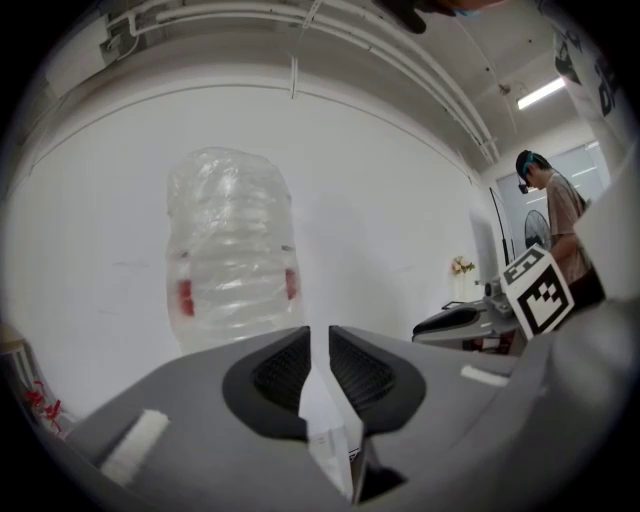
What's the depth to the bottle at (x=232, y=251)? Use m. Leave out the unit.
0.189

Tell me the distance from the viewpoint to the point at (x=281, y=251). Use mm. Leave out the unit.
251

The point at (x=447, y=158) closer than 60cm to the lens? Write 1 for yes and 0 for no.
0

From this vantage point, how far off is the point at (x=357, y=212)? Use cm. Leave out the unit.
58.9

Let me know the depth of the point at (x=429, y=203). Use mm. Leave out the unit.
823

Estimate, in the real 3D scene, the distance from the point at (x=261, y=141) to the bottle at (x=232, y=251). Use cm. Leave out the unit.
53.7

